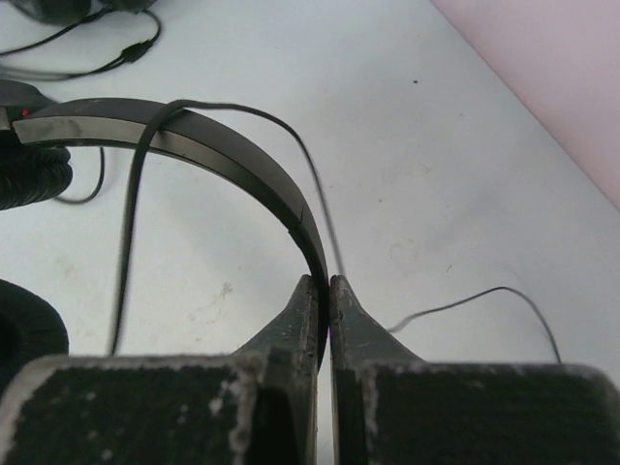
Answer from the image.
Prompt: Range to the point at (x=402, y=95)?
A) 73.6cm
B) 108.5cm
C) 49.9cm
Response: C)

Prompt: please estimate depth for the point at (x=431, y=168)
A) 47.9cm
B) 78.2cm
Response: A)

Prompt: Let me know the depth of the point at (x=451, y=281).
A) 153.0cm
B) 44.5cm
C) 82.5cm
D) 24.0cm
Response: B)

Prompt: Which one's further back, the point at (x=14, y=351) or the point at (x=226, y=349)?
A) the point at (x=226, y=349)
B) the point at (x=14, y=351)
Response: A)

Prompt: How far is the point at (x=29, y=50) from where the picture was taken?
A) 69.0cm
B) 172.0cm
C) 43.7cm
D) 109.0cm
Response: C)

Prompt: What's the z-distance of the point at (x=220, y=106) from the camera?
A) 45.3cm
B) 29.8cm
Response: A)

